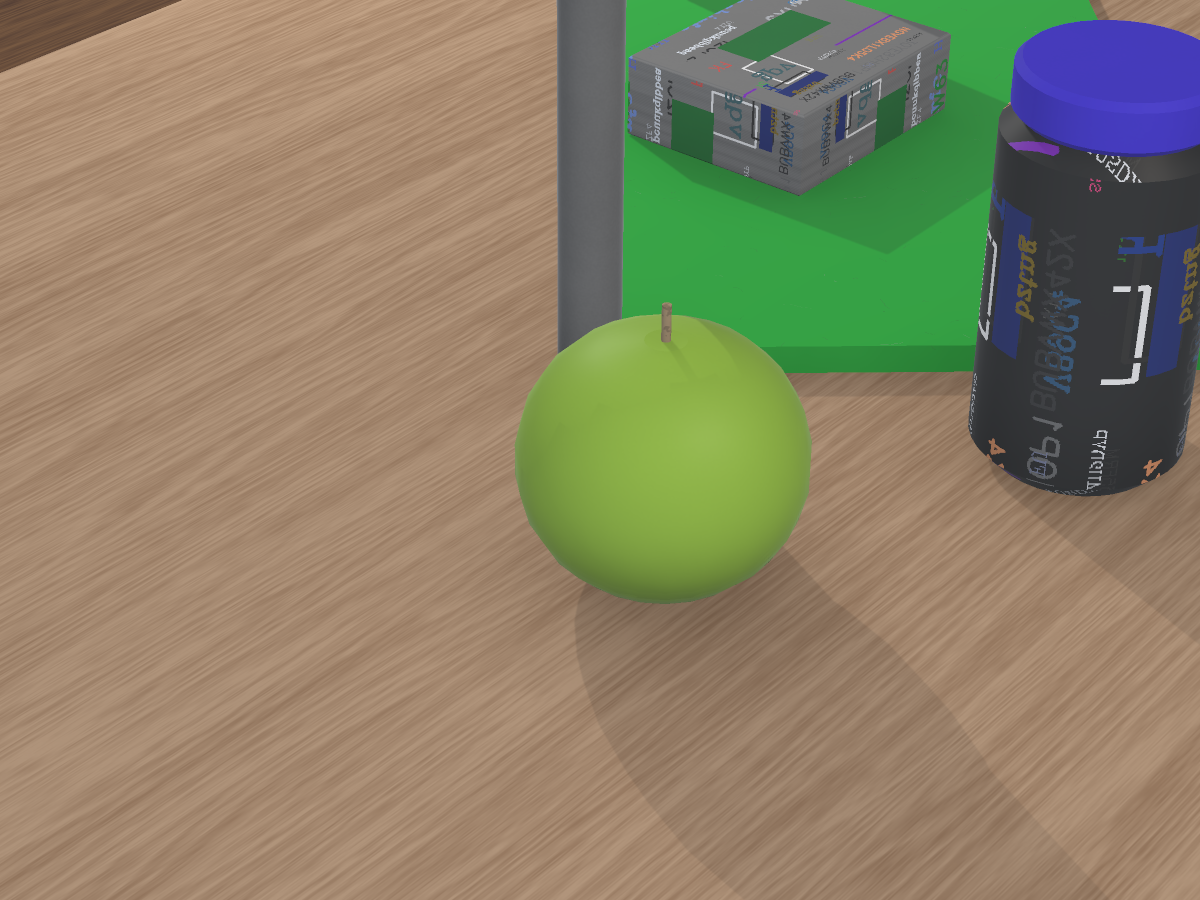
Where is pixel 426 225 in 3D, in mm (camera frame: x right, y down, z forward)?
(-57, -74, 838)

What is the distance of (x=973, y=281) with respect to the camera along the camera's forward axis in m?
0.79

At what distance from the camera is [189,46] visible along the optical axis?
3.138ft

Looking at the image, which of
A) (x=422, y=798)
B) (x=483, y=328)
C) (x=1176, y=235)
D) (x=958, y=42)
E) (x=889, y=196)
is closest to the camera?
(x=422, y=798)

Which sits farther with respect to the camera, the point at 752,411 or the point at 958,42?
the point at 958,42

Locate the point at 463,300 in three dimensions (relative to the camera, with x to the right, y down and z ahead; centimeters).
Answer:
(-4.3, -4.7, 79.7)

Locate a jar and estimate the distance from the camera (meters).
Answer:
(1092, 261), 0.661 meters

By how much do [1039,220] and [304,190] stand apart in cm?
29.1

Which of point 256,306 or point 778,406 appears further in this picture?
point 256,306

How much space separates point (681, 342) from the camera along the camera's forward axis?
63.8cm

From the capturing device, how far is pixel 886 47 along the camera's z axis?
0.87 metres

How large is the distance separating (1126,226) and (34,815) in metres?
0.31

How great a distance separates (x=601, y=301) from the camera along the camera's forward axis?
2.415 ft

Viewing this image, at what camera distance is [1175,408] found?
69.5cm

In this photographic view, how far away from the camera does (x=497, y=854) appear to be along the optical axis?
58.3 centimetres

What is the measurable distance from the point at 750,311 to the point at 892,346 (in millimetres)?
46

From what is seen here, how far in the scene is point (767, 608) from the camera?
2.174 feet

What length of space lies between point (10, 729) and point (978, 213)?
36.8 centimetres
